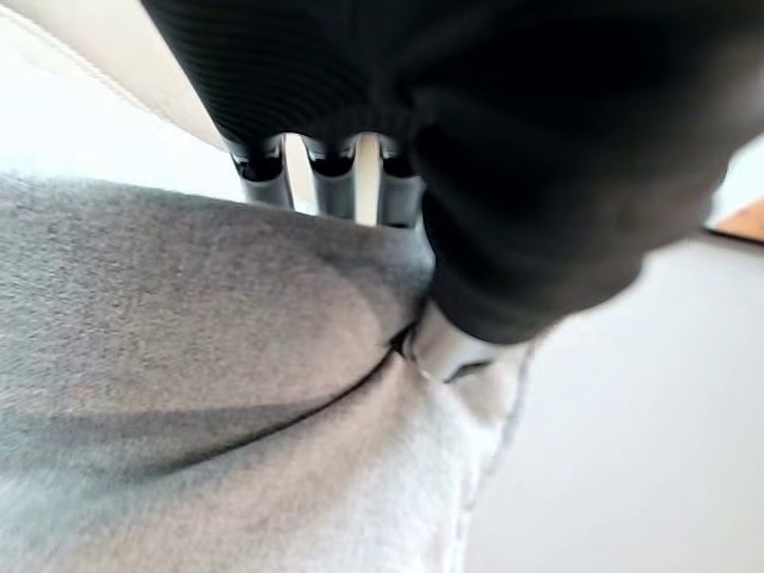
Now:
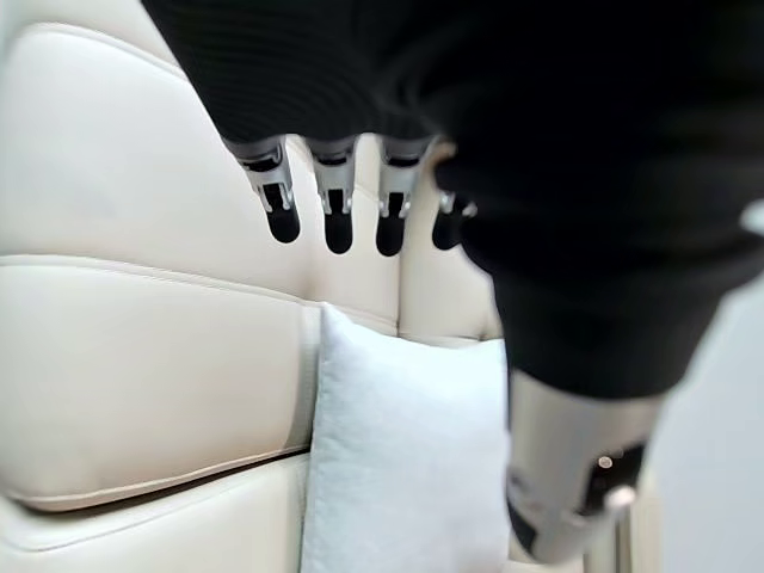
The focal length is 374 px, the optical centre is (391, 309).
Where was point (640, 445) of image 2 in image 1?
on the gripper
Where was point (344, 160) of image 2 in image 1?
on the gripper
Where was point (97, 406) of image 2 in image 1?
out of view
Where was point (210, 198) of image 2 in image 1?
out of view
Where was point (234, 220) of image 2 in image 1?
hidden
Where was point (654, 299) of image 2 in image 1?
on the gripper
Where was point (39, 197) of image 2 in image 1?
out of view
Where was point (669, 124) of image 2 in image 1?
on the gripper
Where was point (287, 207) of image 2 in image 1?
on the gripper
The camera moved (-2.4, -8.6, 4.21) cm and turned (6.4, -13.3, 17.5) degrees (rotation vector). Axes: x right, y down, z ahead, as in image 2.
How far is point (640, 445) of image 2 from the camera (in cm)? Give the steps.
In image 1: it moves with the camera, so can't triangulate
Depth by eye ≈ 6.6 cm
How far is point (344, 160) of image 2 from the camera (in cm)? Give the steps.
In image 1: it moves with the camera, so can't triangulate
Depth by eye ≈ 14.4 cm
